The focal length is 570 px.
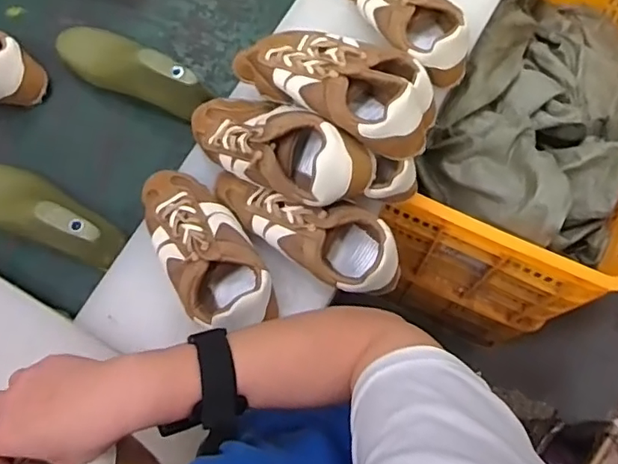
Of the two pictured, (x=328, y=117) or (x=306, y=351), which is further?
(x=328, y=117)

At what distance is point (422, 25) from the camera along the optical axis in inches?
28.92

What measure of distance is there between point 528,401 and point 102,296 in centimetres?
109.8

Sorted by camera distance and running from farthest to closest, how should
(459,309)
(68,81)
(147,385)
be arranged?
(459,309) > (68,81) > (147,385)

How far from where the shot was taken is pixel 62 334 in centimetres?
65.8

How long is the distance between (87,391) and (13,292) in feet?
1.222

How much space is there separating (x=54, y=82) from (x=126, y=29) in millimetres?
131

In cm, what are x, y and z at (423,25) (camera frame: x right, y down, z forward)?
(14.7, -26.6, 73.4)

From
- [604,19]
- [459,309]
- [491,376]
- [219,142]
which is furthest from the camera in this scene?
[491,376]

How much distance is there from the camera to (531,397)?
1.429 m

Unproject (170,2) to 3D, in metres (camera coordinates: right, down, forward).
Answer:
(-0.205, -0.341, 0.849)

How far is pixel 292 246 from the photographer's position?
2.029 feet

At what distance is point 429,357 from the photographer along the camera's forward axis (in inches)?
14.05

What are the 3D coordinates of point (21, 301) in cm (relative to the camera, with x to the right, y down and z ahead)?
(-33.8, 8.1, 67.0)

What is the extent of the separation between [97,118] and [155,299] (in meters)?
0.318

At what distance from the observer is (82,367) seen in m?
0.379

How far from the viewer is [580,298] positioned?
2.804 feet

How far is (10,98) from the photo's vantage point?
2.505 feet

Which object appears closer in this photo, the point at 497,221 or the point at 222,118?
the point at 222,118

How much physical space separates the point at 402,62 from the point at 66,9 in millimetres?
523

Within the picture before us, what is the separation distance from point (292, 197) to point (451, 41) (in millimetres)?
269

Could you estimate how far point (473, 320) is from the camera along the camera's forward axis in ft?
3.993

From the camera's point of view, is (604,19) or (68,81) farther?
(604,19)
